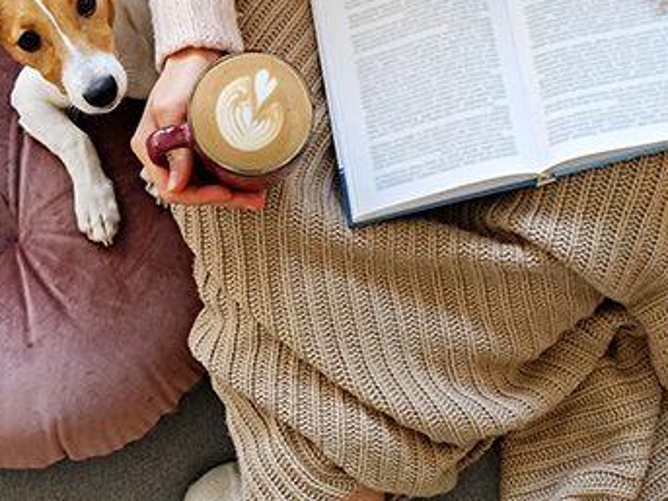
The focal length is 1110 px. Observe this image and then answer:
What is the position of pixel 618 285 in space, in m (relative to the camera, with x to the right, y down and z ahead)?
(0.31, 0.04, 1.19)

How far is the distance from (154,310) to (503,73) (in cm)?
49

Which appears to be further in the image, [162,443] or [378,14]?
[162,443]

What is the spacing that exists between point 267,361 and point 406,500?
0.30 meters

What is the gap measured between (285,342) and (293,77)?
349 mm

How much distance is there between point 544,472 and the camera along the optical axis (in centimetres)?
134

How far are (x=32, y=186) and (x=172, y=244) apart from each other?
18cm

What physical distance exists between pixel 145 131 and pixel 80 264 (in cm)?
29

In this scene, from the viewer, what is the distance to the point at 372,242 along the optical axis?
1.18 metres

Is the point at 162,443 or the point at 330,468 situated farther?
the point at 162,443

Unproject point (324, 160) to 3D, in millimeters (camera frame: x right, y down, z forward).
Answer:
(-10, -97, 1203)

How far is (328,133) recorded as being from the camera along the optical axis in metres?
1.21

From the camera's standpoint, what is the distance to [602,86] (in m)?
1.15

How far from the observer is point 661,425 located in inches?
52.9

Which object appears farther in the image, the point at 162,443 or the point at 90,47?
the point at 162,443

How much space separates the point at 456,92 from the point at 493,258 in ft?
0.60

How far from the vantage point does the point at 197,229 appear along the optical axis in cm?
119

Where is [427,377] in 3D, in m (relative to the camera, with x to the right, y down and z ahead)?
(0.10, 0.14, 1.21)

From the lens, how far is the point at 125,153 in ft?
4.51

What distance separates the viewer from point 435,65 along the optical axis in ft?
3.87

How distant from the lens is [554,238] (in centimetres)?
117
